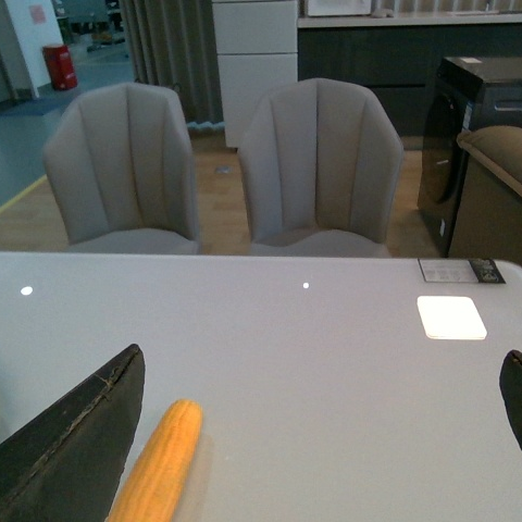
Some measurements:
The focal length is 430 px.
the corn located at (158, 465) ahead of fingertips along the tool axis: 17.0cm
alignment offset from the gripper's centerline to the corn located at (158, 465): 12.4cm to the left, then 28.2cm down
